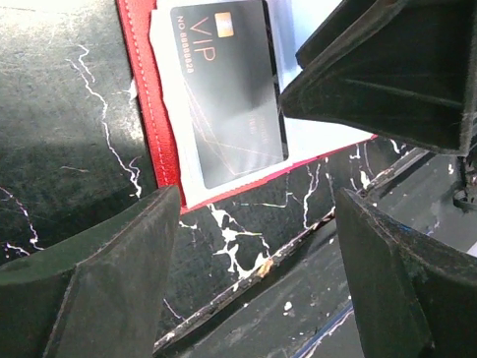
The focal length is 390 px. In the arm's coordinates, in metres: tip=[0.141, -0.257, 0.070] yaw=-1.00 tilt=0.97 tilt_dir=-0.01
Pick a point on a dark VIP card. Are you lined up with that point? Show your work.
Dark VIP card: pixel (223, 38)
Where the gripper would land if lowered vertically: (194, 178)
Error right in the picture ≈ 0.014 m
Error up in the picture ≈ 0.067 m
Picture right, in the arm's axes = (cos(yaw), sin(yaw)) = (cos(-1.00), sin(-1.00)) = (0.540, -0.841)
Picture up, in the arm's axes = (-sin(yaw), cos(yaw)) = (0.841, 0.540)
Move = error right · picture right + error up · picture up = 0.014 · (0.540, -0.841) + 0.067 · (0.841, 0.540) = (0.064, 0.024) m
Goal = tip + move = (0.141, -0.257) + (0.064, 0.024) = (0.205, -0.233) m
Distance to move = √(0.064² + 0.024²) = 0.068 m
Lined up (within 0.02 m)? 0.068 ≥ 0.02, so no
